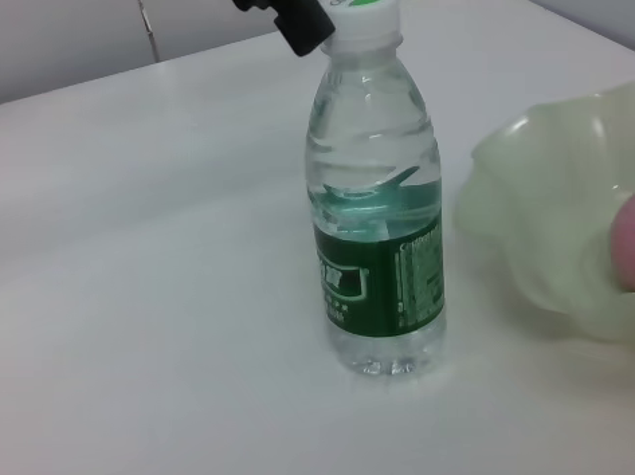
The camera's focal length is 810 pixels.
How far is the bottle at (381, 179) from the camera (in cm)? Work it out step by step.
Actual span ≈ 5.6 cm
Endpoints: (308, 184), (439, 176)
Apparent span = √((439 - 308)² + (184 - 176)²) = 131 px
Distance = focal length · actual span / apparent span = 810 · 5.6 / 131 = 34.6 cm
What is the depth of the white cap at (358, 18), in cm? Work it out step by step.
Actual span ≈ 2.7 cm
Endpoints: (332, 20), (399, 17)
Apparent span = √((399 - 332)² + (20 - 17)²) = 67 px
Distance = focal length · actual span / apparent span = 810 · 2.7 / 67 = 32.6 cm
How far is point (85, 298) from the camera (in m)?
0.492
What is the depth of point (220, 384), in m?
0.411
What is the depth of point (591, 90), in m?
0.611
